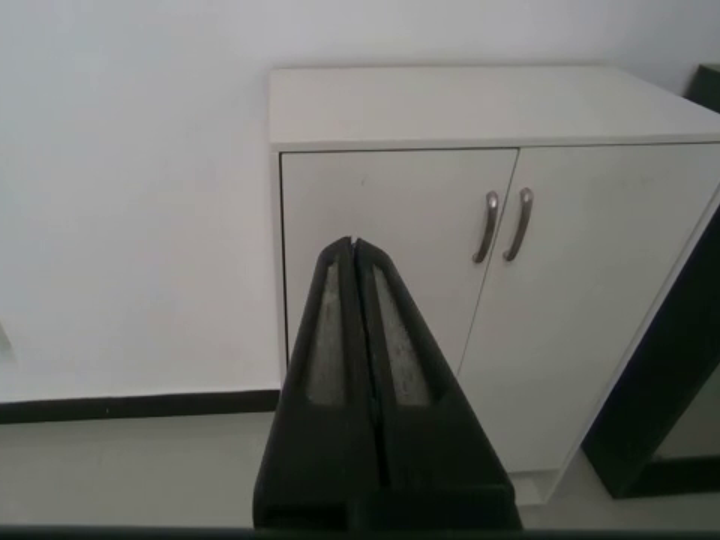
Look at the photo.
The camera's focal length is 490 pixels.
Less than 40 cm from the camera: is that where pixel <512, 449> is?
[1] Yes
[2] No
2
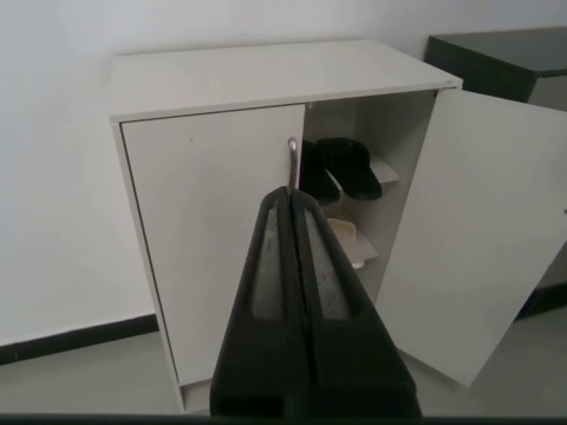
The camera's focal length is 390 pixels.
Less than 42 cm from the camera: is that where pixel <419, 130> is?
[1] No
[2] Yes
1
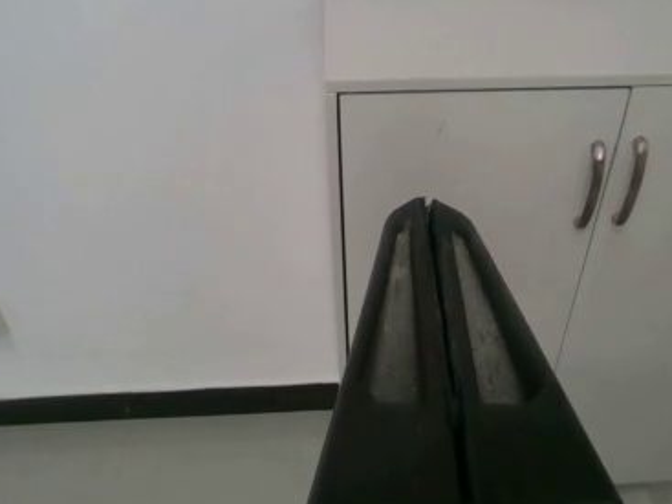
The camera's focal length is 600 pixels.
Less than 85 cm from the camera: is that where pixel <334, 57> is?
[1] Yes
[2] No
1
